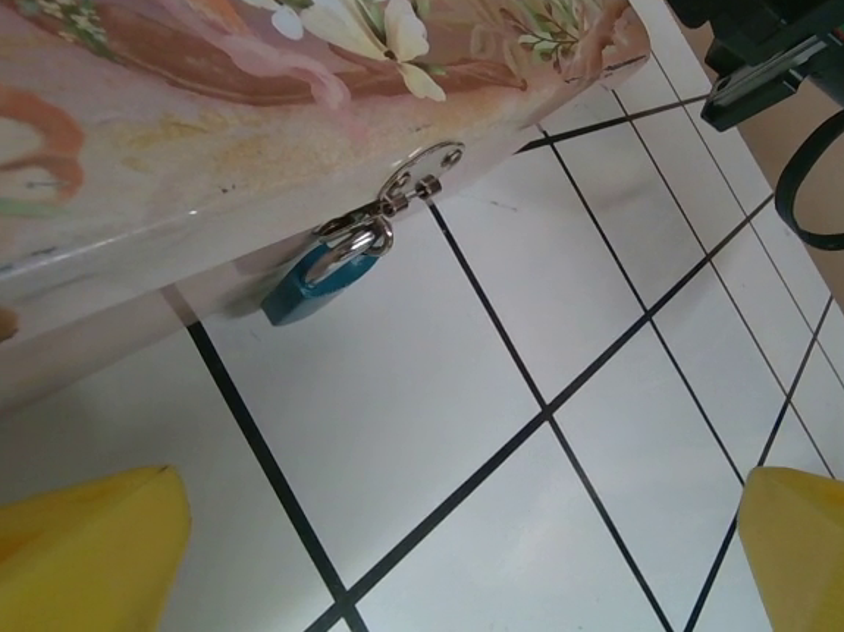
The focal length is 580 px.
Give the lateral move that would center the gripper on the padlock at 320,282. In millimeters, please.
33 mm to the left or so.
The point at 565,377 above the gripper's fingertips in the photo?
Yes.
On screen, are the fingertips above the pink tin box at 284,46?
No.
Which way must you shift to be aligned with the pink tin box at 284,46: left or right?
Left.
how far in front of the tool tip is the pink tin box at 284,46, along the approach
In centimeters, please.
2.2 cm forward.
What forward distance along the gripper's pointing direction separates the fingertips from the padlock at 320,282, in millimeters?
Something like 51 mm.
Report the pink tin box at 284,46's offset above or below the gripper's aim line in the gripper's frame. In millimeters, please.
It's 66 mm up.
